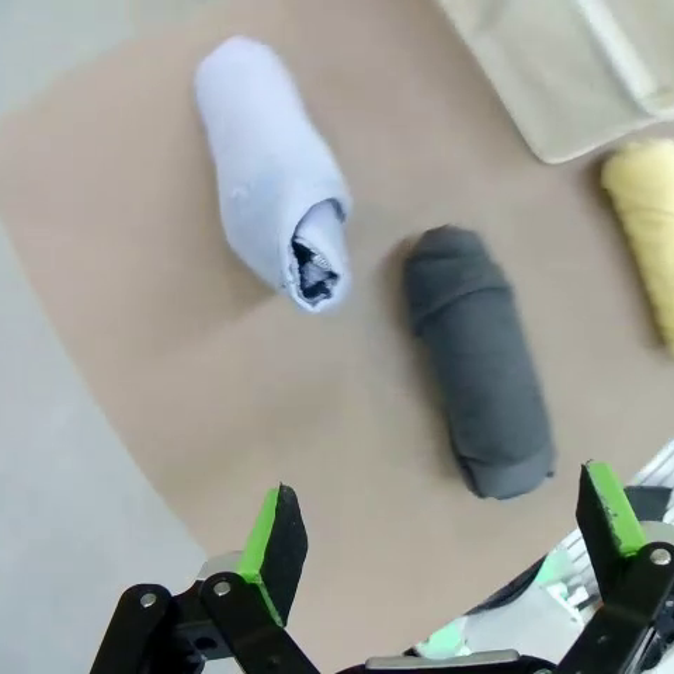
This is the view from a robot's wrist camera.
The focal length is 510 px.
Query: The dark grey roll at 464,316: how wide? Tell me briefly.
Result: The dark grey roll at 464,316 is approximately 7.0 cm in width.
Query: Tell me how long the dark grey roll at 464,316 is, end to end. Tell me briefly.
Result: In real life, the dark grey roll at 464,316 is about 20.4 cm long.
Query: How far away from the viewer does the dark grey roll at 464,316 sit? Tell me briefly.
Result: From the viewpoint of this photo, the dark grey roll at 464,316 is 34.0 cm away.
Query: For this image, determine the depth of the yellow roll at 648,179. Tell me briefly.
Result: Looking through the camera, the yellow roll at 648,179 is about 38.7 cm away.
